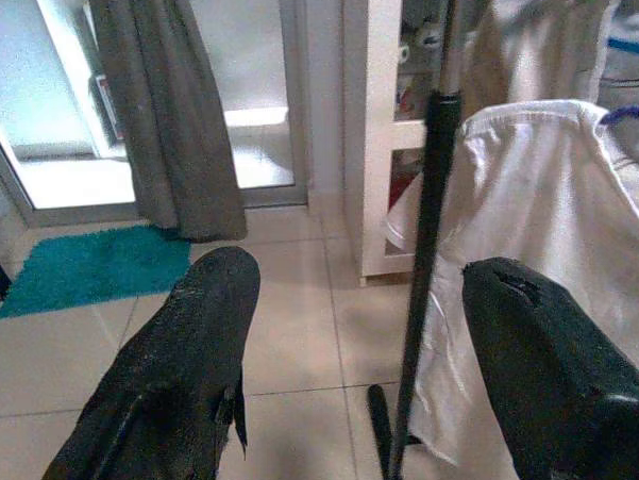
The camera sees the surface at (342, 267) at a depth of 122.1 centimeters.
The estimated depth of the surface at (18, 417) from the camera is 92.0 centimeters.
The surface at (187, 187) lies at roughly 118.0 centimeters from the camera.
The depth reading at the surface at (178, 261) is 129.0 centimeters.
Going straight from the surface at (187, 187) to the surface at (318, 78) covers 46.0 centimeters.
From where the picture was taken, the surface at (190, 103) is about 103.9 centimeters away.
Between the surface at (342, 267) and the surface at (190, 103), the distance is 57.7 centimeters.
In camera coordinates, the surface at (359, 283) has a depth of 117.5 centimeters.
